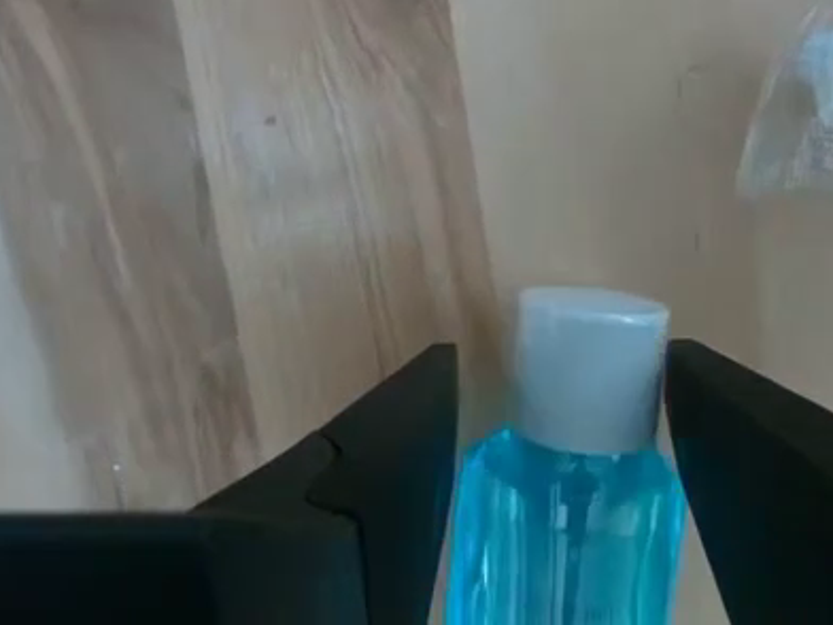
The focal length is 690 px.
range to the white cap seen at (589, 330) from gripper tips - 0.011 m.
